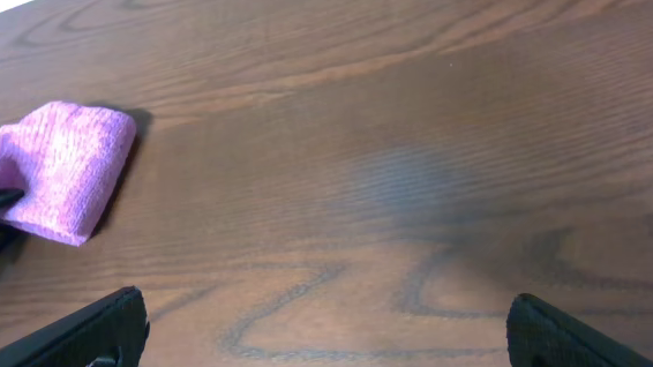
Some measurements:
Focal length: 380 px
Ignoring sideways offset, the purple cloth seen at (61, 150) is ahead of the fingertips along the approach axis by 11.1 in.
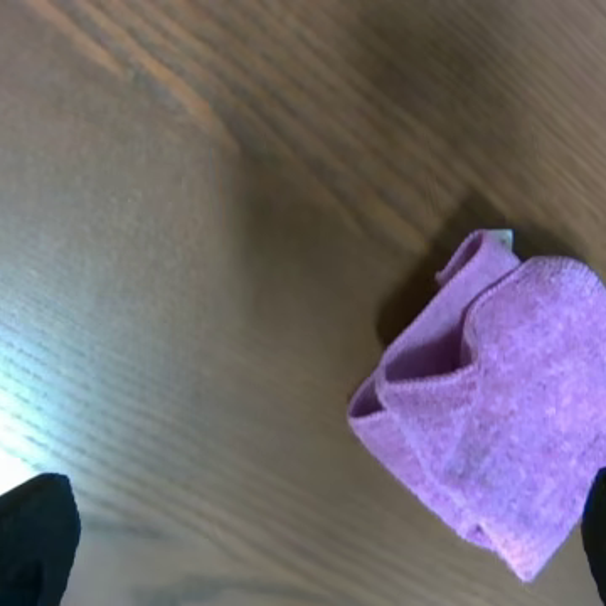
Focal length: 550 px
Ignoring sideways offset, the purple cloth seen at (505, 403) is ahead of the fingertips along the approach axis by 6.4 in.
